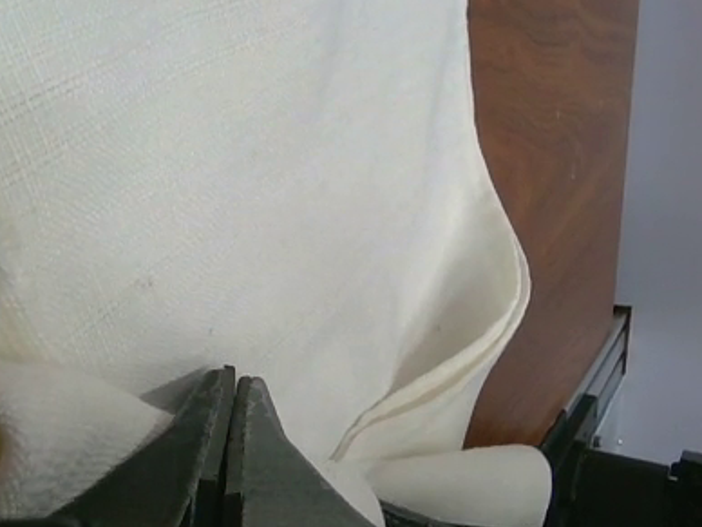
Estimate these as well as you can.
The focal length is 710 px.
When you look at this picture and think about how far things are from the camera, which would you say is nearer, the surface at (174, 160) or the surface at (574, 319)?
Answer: The surface at (174, 160) is the nearer one.
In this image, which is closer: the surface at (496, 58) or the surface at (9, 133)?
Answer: The surface at (9, 133) is the nearer one.
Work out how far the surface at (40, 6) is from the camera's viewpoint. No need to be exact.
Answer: Close to 106 mm.
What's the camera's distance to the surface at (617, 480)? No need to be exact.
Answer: It's 461 mm away.
